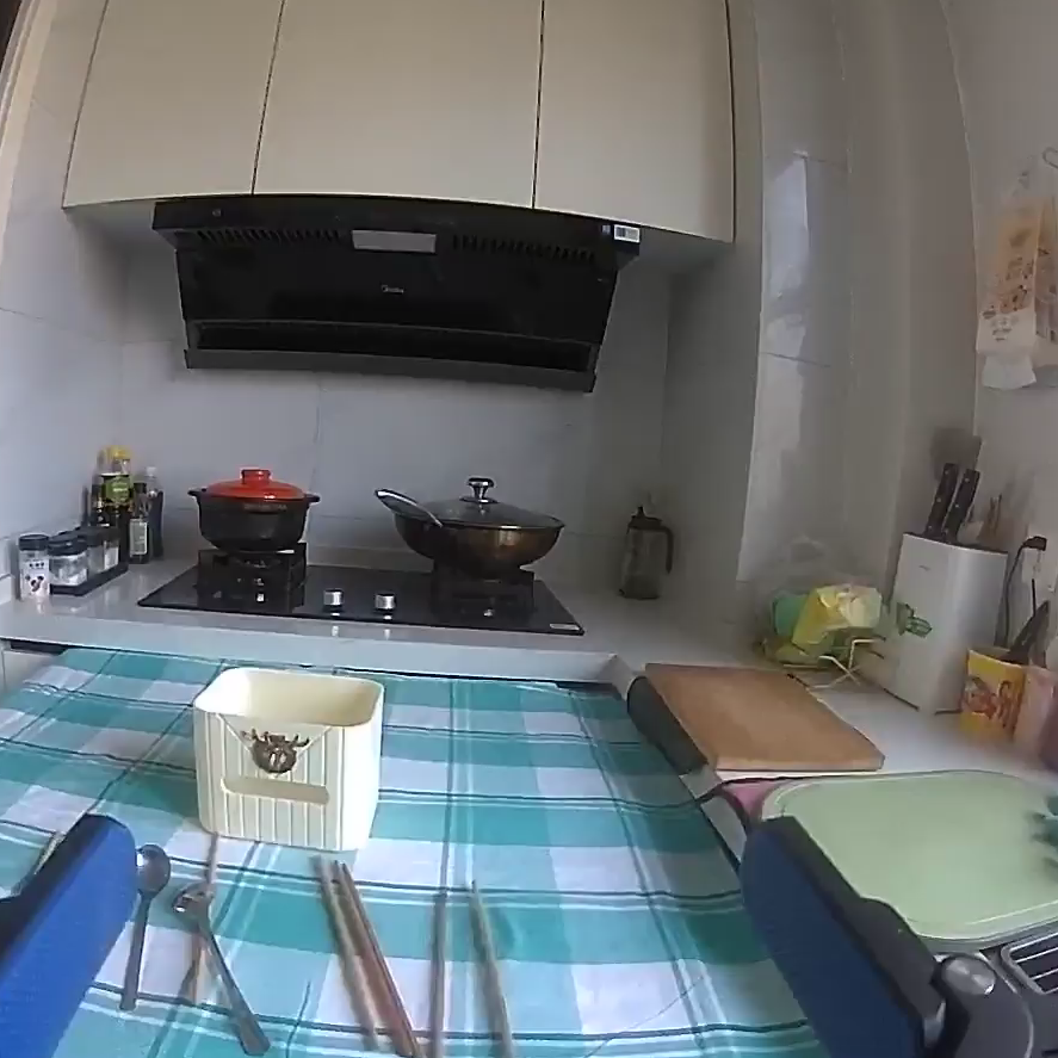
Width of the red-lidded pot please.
~0.204 m.
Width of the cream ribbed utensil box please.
~0.165 m.
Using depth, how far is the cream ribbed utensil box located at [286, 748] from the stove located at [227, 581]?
~0.764 m.
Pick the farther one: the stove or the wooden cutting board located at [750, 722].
The stove.
